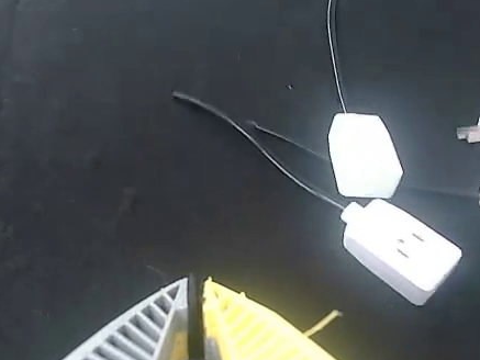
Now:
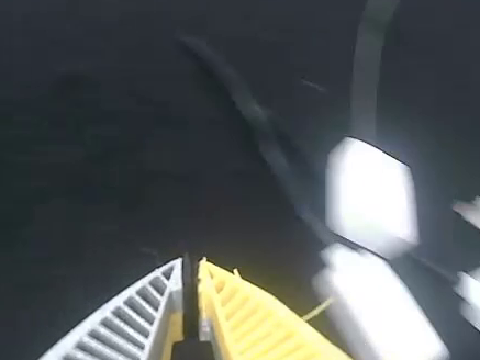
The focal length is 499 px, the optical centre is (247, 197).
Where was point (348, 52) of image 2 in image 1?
[316, 46]
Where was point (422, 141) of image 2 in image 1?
[407, 91]
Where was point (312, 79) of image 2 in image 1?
[290, 82]
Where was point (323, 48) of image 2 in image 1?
[293, 53]
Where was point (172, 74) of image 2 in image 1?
[175, 125]
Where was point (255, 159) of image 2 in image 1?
[261, 164]
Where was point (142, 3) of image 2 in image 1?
[137, 84]
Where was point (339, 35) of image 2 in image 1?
[304, 37]
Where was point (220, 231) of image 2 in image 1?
[248, 228]
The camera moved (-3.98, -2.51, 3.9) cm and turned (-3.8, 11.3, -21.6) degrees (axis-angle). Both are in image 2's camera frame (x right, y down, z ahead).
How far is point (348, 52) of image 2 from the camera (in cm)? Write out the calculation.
In image 1: (316, 46)
Lens distortion: small
Without the rotation = (316, 46) rotated by (3.8, -11.3, 21.6) degrees = (277, 31)
Shift in x = 277 - 348 = -71 px
Pixels from centre = 277 - 247 = 30 px
Depth = (focal length × move right - pixels from centre × move ahead) / shift = (499 × (-3.98) - 30 × 3.9) / (-71) = (-1986.02 - 117) / (-71) = -2103.02 / (-71) = 29.6 cm
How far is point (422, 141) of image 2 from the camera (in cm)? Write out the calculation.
In image 1: (407, 91)
Lens distortion: small
Without the rotation = (407, 91) rotated by (3.8, -11.3, 21.6) degrees = (339, 109)
Shift in x = 339 - 422 = -83 px
Pixels from centre = 339 - 247 = 92 px
Depth = (focal length × move right - pixels from centre × move ahead) / shift = (499 × (-3.98) - 92 × 3.9) / (-83) = (-1986.02 - 358.8) / (-83) = -2344.82 / (-83) = 28.3 cm
